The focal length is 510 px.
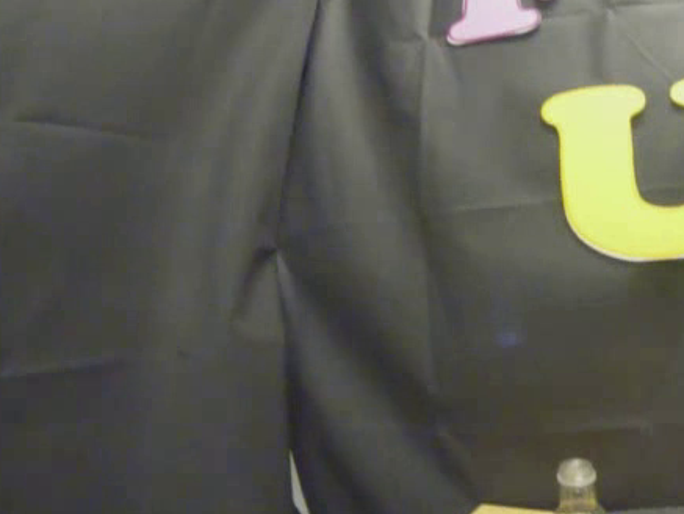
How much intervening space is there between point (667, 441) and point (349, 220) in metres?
0.686

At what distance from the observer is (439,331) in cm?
78.3

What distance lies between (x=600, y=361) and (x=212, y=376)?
67.0 centimetres

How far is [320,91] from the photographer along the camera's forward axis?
1083 millimetres

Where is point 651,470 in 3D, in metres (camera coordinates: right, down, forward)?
(0.405, 0.348, 0.539)

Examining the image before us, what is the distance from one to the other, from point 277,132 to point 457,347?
2.171ft

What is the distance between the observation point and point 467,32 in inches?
35.69

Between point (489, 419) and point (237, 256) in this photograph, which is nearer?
point (489, 419)

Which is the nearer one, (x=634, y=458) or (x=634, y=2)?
(x=634, y=458)

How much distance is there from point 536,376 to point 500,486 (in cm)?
21.7

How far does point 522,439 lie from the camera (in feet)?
2.199

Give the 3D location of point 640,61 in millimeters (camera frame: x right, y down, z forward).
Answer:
(448, -384, 661)

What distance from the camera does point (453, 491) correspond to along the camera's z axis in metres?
0.742

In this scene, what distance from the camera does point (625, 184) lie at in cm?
62.7

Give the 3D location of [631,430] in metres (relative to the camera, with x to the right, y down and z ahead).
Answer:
(0.384, 0.279, 0.569)

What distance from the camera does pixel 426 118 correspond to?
895mm

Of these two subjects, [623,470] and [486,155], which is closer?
[623,470]

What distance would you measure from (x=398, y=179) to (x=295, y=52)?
20.85 inches

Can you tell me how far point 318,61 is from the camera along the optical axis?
112.6cm

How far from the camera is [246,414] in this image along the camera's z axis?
0.899 metres

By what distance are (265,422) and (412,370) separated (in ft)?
1.073
